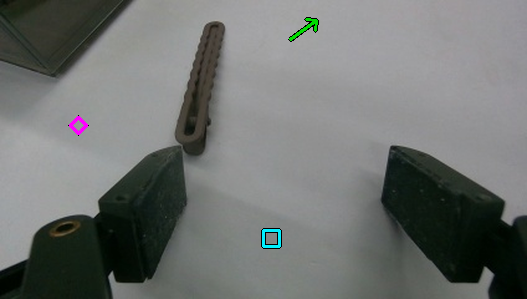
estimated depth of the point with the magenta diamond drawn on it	0.118 m
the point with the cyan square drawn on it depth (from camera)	0.095 m
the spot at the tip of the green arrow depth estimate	0.149 m
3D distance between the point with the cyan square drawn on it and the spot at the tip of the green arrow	0.118 m
